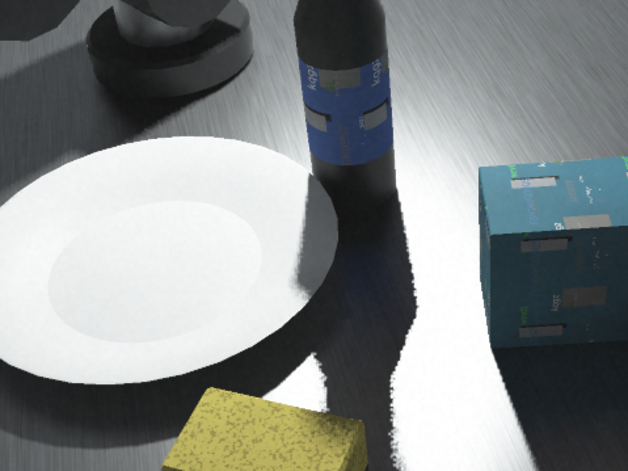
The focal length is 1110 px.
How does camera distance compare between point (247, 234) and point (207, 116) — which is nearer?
point (247, 234)

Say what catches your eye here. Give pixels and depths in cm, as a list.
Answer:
- plate (148, 260): 76.1 cm
- sponge (268, 470): 56.3 cm

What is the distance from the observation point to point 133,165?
82.9cm

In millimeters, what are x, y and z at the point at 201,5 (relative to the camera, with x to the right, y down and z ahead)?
(-91, -186, 901)

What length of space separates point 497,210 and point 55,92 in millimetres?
473

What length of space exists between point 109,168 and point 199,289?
0.15 meters

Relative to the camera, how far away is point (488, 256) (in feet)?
2.08

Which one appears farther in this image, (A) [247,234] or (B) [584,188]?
(A) [247,234]

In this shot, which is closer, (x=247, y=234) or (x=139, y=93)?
(x=247, y=234)

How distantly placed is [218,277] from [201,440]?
0.17 meters

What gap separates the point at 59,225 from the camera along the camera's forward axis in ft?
2.60

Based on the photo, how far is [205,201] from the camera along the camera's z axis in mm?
806

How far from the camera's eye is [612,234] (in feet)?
2.00

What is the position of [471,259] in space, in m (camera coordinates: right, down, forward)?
(0.104, 0.016, 0.734)

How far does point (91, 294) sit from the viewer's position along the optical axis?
0.74 m

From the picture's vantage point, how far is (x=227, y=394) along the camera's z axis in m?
0.61

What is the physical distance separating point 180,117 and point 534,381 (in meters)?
0.40

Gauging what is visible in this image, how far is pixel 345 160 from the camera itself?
2.490 feet
